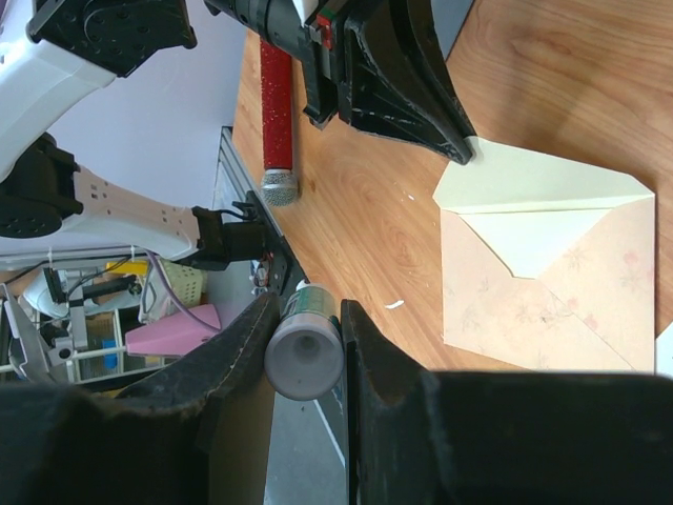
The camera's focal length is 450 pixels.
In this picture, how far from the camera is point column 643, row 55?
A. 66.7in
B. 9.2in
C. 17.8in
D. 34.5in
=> B
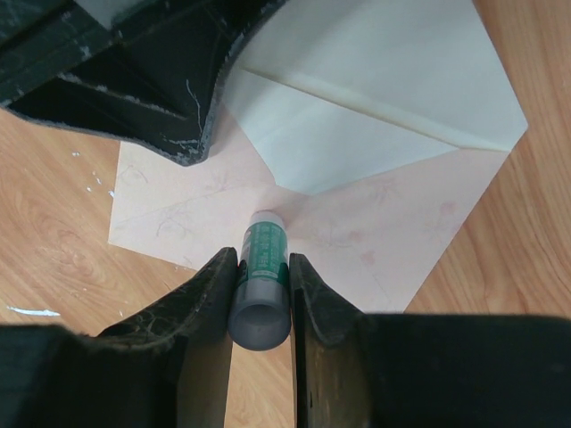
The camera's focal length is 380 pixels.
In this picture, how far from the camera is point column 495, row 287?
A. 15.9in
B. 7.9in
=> B
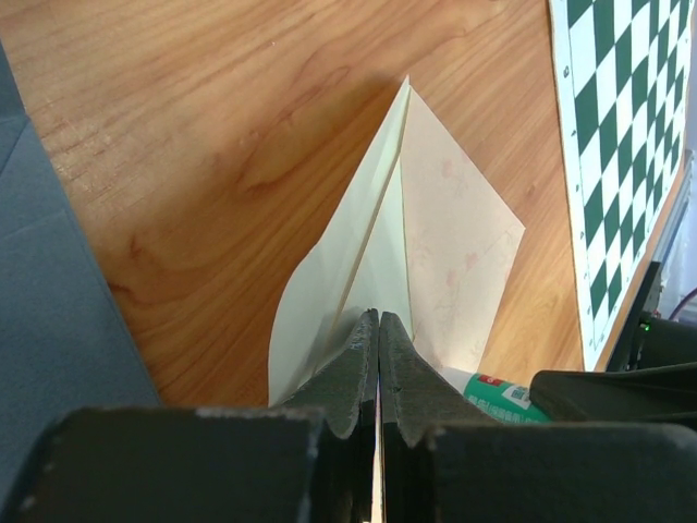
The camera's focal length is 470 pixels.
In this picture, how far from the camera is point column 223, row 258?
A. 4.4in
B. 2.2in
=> A
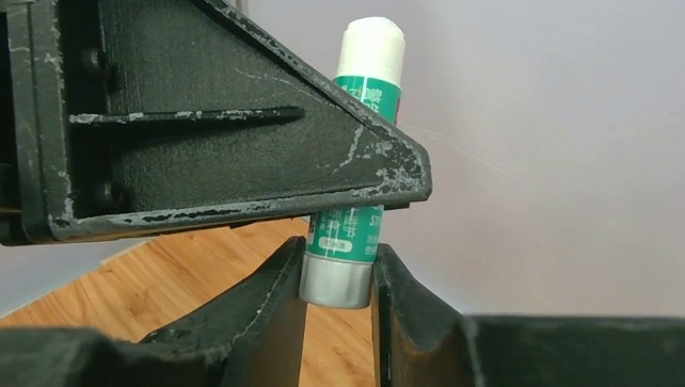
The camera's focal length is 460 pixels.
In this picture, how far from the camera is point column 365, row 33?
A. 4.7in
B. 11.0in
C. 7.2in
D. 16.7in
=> A
